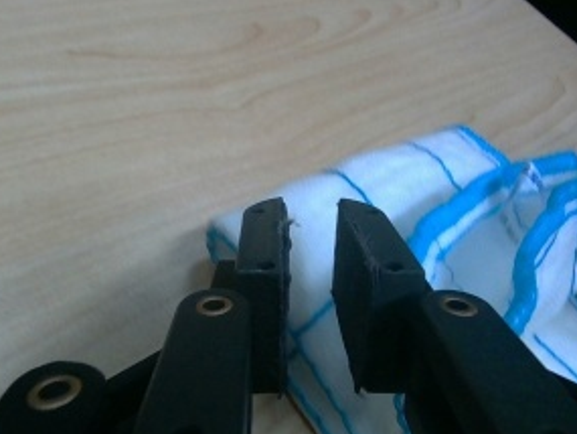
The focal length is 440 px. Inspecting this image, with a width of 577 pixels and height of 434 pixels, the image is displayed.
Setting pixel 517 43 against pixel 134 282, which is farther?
pixel 517 43

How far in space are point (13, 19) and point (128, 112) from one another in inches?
2.40

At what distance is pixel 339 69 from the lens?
0.231 metres

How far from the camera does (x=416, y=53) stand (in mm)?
273

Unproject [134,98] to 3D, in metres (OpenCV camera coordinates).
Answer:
(-0.059, -0.046, 0.167)

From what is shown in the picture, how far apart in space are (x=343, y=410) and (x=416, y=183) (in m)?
0.079

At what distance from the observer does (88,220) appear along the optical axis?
132mm

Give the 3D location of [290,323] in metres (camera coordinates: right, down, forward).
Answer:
(0.000, 0.025, 0.102)

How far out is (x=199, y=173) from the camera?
0.521 ft

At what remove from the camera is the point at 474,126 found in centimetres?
25.1

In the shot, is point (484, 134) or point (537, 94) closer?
point (484, 134)

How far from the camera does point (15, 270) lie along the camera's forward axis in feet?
0.382

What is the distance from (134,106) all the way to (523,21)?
1.168ft

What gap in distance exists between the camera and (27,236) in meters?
0.123

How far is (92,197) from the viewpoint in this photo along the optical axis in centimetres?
13.7

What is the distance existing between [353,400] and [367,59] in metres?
0.199

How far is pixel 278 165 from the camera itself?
0.176 meters

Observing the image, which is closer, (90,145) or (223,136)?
(90,145)

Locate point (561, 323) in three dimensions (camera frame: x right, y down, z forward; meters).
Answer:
(0.111, 0.043, 0.182)

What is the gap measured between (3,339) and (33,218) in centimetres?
3.7

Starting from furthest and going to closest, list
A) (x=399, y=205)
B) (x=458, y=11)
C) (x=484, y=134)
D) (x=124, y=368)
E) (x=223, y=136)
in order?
(x=458, y=11)
(x=484, y=134)
(x=223, y=136)
(x=399, y=205)
(x=124, y=368)

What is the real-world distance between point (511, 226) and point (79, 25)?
178mm

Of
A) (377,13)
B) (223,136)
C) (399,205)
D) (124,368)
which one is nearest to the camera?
(124,368)
